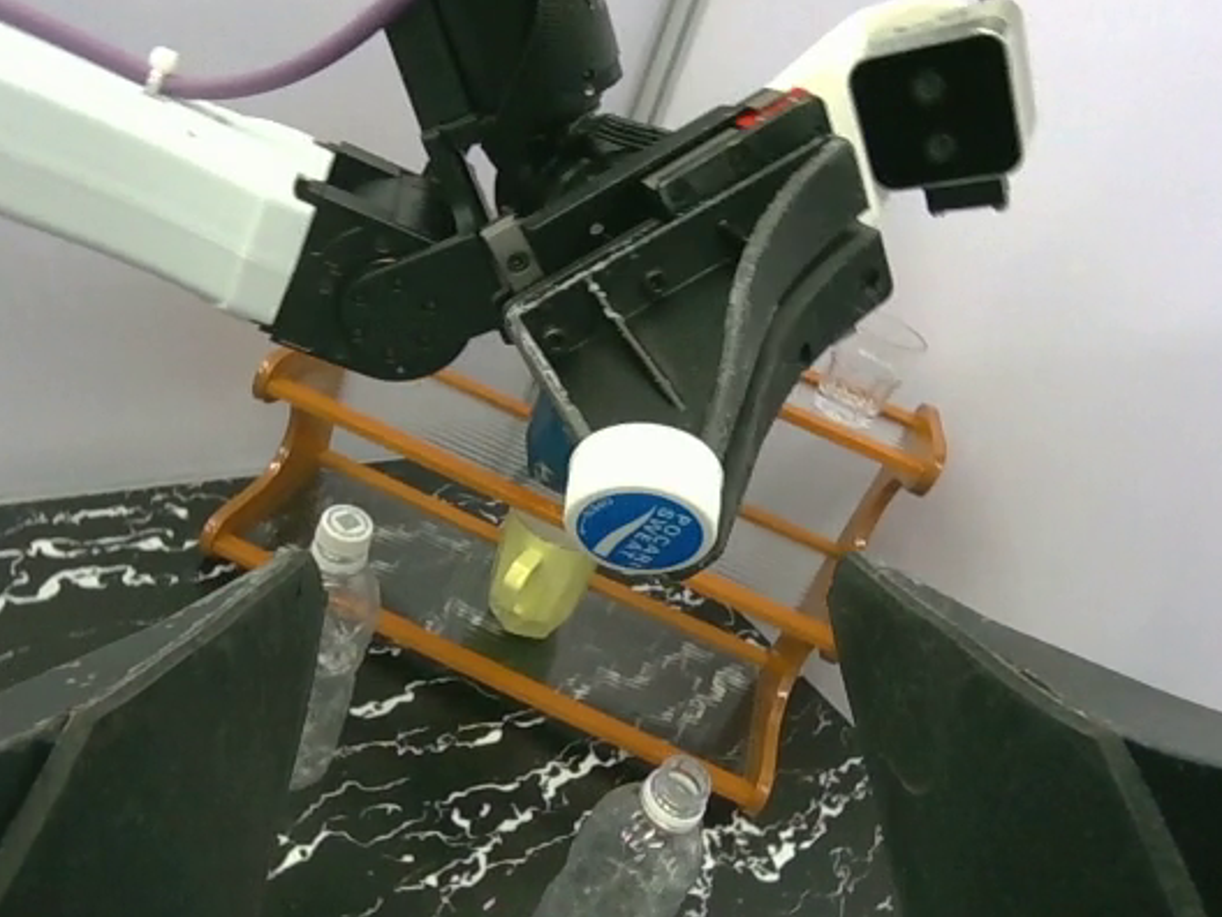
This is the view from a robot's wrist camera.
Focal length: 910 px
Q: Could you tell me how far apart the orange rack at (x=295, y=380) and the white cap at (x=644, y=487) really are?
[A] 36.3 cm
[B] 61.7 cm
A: [B] 61.7 cm
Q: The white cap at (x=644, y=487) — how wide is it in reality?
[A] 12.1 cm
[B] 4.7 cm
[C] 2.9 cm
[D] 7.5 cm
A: [C] 2.9 cm
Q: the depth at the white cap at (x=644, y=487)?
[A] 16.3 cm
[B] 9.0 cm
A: [A] 16.3 cm
